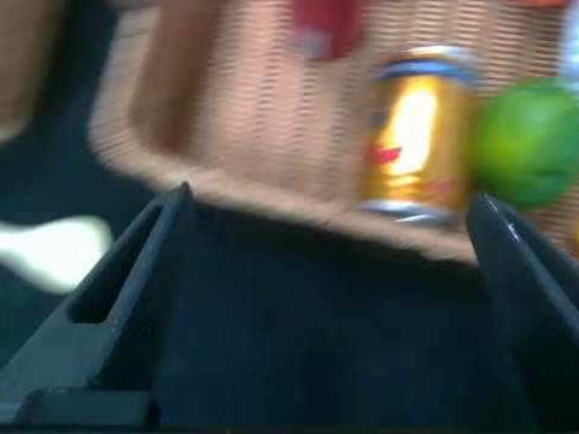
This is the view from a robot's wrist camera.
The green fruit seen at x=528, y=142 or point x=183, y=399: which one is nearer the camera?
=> green fruit seen at x=528, y=142
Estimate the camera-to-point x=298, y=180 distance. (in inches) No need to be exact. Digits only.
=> 11
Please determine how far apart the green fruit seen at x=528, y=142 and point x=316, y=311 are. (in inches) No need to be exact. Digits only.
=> 6
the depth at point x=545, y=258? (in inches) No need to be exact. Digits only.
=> 4
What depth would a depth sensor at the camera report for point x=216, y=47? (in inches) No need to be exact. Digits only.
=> 11
